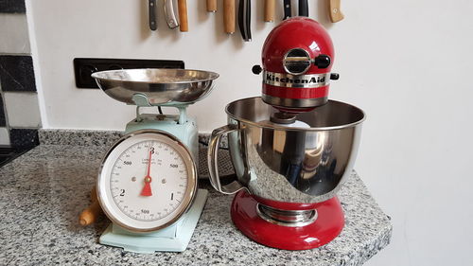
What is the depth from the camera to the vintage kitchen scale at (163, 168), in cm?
58.7
